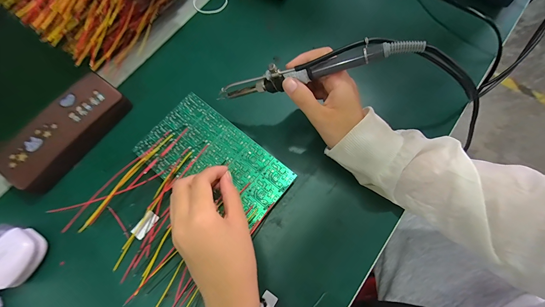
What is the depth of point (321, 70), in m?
0.24
